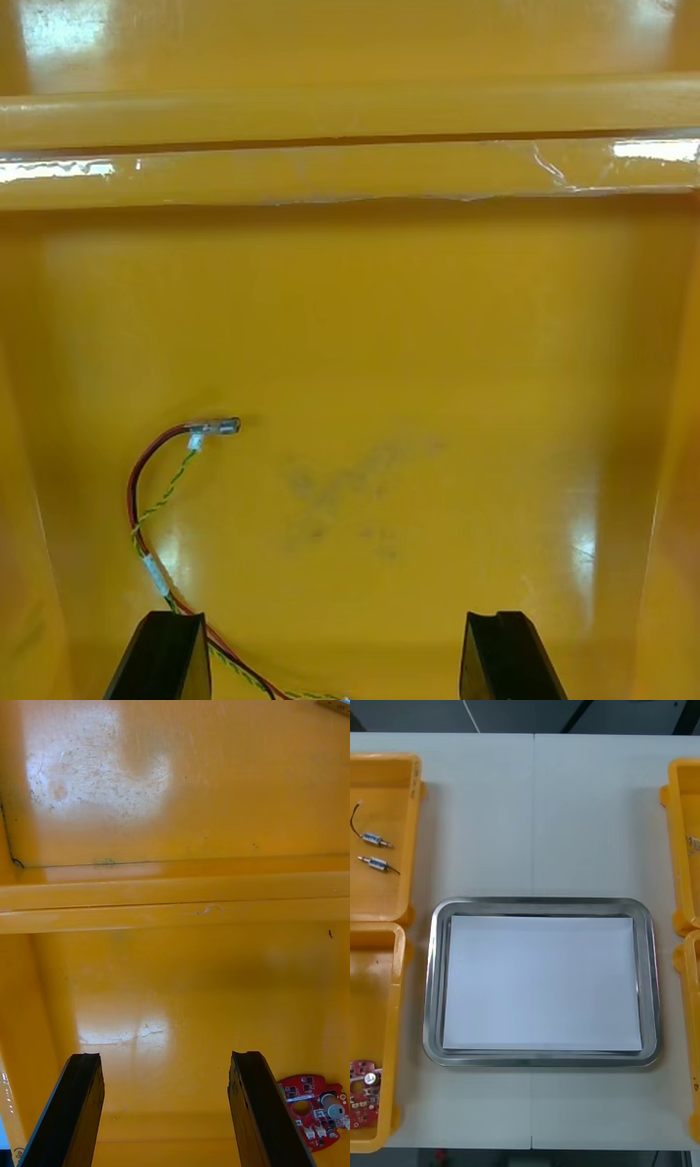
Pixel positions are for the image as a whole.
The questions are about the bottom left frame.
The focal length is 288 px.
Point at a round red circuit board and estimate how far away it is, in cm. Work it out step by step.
Position in the image: (313, 1109)
Opposite edges: (304, 1073), (335, 1141)
Apparent span = sqrt((335 - 304)^2 + (1141 - 1073)^2) = 75 px
Physical span: about 8.0 cm
Distance from the camera = focal length * physical span / apparent span = 288 * 8.0 / 75 = 30.7 cm
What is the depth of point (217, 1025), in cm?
27.3
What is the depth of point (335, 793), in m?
0.211
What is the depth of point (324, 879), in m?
0.163
